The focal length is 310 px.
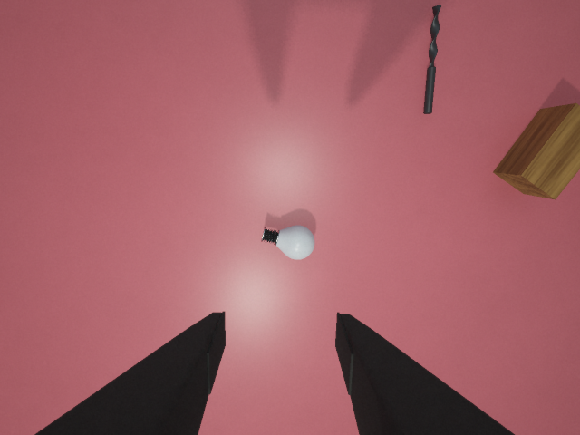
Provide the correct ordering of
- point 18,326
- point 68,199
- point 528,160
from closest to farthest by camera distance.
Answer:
point 528,160
point 68,199
point 18,326

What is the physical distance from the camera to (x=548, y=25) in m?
0.256

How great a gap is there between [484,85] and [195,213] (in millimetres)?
280

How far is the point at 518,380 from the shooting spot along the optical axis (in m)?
0.331

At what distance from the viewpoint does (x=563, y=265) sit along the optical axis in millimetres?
304

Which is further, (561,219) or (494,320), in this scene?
(494,320)

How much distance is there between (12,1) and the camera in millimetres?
243

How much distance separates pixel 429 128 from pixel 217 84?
18.8 centimetres

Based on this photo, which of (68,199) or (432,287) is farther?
(432,287)

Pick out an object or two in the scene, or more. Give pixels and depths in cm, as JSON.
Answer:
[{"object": "bulb", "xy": [292, 241], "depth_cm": 26.1}, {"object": "block", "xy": [545, 153], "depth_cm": 24.5}]

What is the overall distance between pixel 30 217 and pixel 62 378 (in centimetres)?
17.1

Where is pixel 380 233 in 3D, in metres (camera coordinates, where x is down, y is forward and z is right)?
(0.015, 0.292, 0.086)

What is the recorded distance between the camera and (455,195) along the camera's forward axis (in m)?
0.285

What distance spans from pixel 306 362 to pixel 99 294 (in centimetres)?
21.9

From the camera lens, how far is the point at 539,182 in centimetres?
25.0

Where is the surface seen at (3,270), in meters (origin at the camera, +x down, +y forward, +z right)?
(0.050, 0.290, -0.272)

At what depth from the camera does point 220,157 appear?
0.894 ft

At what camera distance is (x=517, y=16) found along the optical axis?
25.4cm
